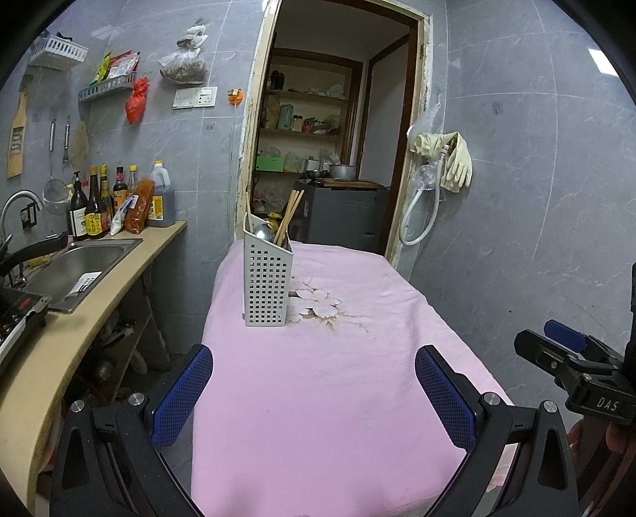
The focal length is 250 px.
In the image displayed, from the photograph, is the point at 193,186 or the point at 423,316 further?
the point at 193,186

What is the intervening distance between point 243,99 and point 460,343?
3.329ft

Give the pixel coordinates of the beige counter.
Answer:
[79, 338]

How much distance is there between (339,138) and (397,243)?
4.700ft

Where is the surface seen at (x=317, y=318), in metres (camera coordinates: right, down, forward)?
(0.007, 0.077, 0.448)

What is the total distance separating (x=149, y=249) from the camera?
597mm

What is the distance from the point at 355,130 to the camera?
1.867 metres

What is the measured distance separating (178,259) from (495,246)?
1.235 meters

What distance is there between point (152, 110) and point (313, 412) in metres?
1.084

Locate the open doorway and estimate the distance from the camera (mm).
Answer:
(337, 138), 2008 mm

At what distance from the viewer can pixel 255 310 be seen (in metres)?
0.389

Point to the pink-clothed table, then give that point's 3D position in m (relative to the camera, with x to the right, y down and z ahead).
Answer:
(337, 398), at (0.031, 0.159, 0.293)

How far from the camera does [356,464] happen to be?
8.09 inches

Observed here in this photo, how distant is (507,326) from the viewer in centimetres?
60.1

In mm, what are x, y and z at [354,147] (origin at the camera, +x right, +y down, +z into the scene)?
(357, -1141, 1931)

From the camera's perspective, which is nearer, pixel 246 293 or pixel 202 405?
pixel 202 405

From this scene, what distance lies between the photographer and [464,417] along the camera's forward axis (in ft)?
0.201

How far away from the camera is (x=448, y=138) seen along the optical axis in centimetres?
73.5

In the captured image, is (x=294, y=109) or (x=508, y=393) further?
(x=294, y=109)

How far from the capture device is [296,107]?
183.6 cm
